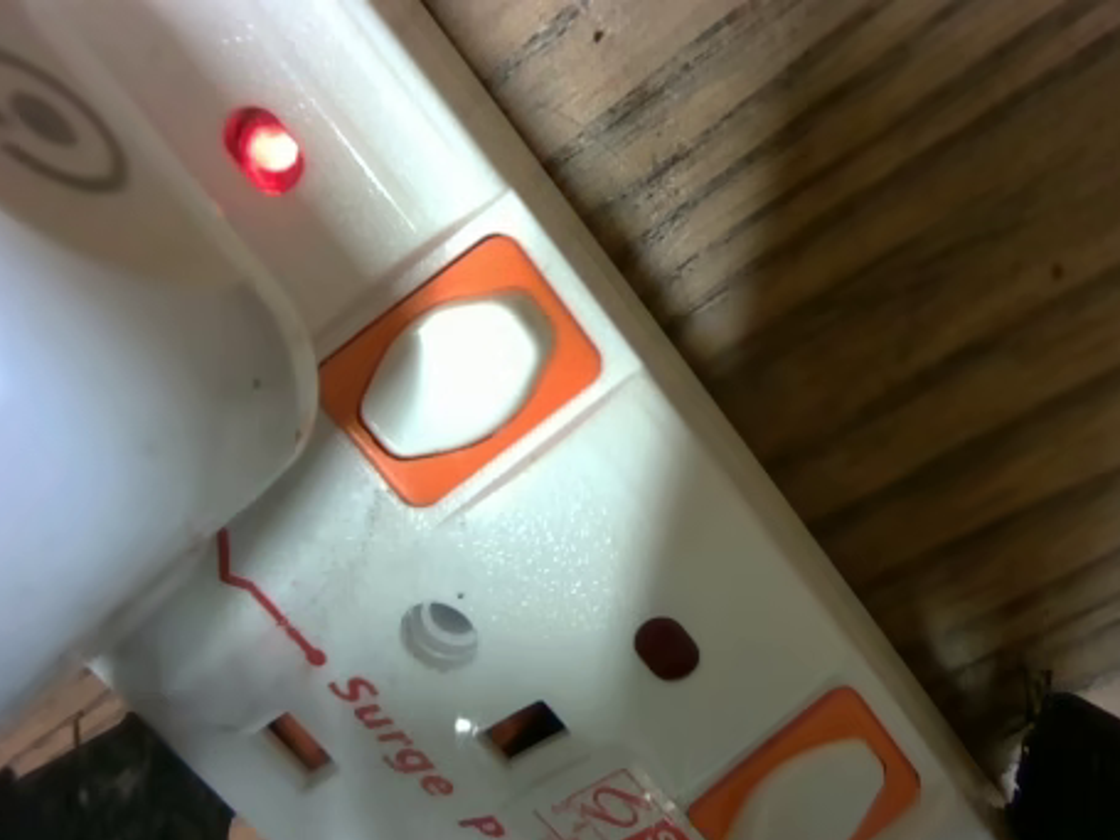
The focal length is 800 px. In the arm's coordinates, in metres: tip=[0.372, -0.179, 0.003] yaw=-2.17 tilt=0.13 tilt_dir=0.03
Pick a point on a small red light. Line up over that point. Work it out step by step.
Small red light: at (264, 149)
Going straight down, the gripper lands at: (641, 733)
Error right in the image ~ -0.029 m
Error up in the image ~ 0.065 m
Image right, in the arm's axes = (cos(yaw), sin(yaw)) = (cos(-2.17), sin(-2.17)) = (-0.564, -0.826)
Image up, in the arm's axes = (-sin(yaw), cos(yaw)) = (0.826, -0.564)
Move = error right * image right + error up * image up = -0.029 * (-0.564, -0.826) + 0.065 * (0.826, -0.564) = (0.070, -0.013) m
Target = tip + move = (0.372, -0.179) + (0.070, -0.013) = (0.442, -0.192) m
Distance to move = sqrt(0.070**2 + (-0.013)**2) = 0.071 m
Lined up before the move (within 0.02 m)? 0.071 >= 0.02, so no
